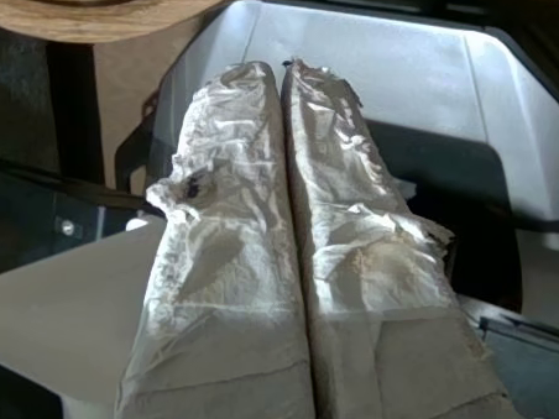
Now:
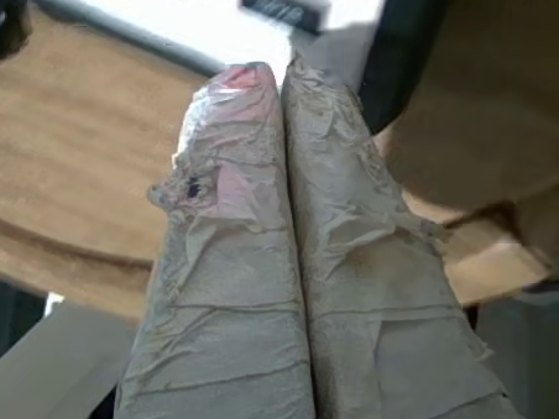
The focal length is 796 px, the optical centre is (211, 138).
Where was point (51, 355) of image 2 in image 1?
[122, 248]
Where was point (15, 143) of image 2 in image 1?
out of view
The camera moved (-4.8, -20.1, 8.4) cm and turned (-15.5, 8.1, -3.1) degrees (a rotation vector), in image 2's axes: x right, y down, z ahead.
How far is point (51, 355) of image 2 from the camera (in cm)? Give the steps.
Match in image 1: (122, 248)
Lens distortion: small
Without the rotation = (122, 248) rotated by (15.5, -8.1, 3.1) degrees = (5, 23)
Disparity in y = 23 - 355 = -332 px
Pixels from centre = 23 - 138 = -115 px
Depth = (focal length · move down - pixels from centre · move ahead) / disparity = (796 · (-20.1) - (-115) · 8.4) / (-332) = (-15999.6 - (-966)) / (-332) = -15033.6 / (-332) = 45.3 cm
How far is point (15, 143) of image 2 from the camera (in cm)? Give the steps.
Match in image 1: out of view, so can't triangulate
Depth ≈ 23.4 cm
